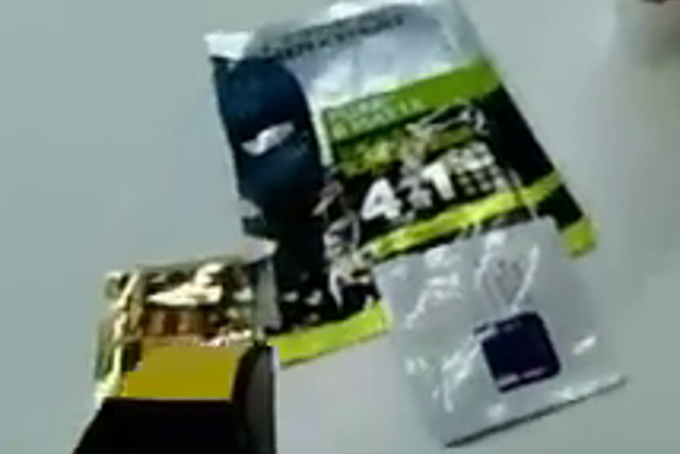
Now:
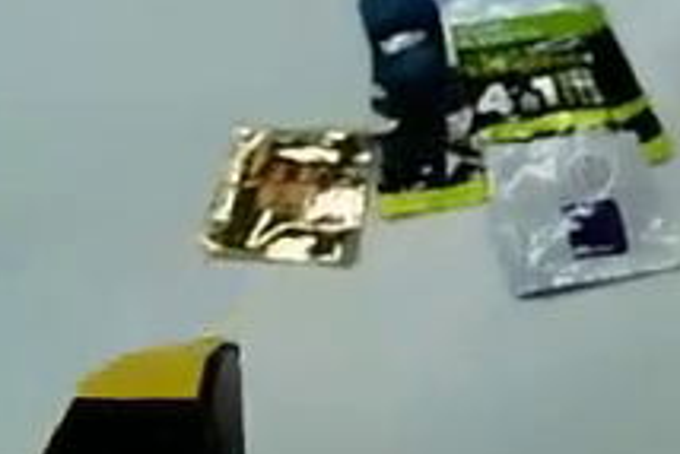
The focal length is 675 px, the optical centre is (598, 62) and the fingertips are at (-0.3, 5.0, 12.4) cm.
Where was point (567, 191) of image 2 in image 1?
[480, 308]
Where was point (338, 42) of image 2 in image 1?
[202, 149]
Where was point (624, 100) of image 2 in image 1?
[532, 178]
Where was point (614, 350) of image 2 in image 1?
out of view
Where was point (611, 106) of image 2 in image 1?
[518, 188]
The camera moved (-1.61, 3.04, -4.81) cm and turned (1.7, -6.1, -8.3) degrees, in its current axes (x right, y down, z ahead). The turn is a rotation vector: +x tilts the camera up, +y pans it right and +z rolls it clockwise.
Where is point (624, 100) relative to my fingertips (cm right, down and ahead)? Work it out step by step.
Match in image 1: (532, 178)
Lens distortion: small
With the camera's turn undone = (532, 178) rotated by (-1.7, 6.1, 8.3) degrees = (586, 192)
Disparity in y = 192 - 100 = 92 px
Pixels from centre = 192 - 62 = 130 px
Depth = (focal length * move down - pixels from centre * move ahead) / disparity = (675 * 3.04 - 130 * (-4.81)) / 92 = (2052 - (-625.3)) / 92 = 2677.3 / 92 = 29.1 cm
Right of the camera = (x - centre x) * depth / focal length = (624 - 598) * 29.1 / 675 = 1.1 cm
Down from the camera = (y - centre y) * depth / focal length = (100 - 62) * 29.1 / 675 = 1.6 cm
Offset = (right, down, depth) - fingertips = (1.1, 1.6, 29.1) - (-0.3, 5.0, 12.4) = (1.4, -3.4, 16.7) cm
Between the fingers? no
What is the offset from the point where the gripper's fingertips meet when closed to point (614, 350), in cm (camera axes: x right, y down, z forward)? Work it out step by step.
Match in image 1: out of view, so can't triangulate
Depth ~ 21.0 cm
Right of the camera ~ 0.5 cm
Down from the camera ~ 9.6 cm
Offset = (right, down, depth) - fingertips = (0.5, 9.6, 21.0) - (-0.3, 5.0, 12.4) = (0.8, 4.6, 8.6) cm
Between the fingers? no
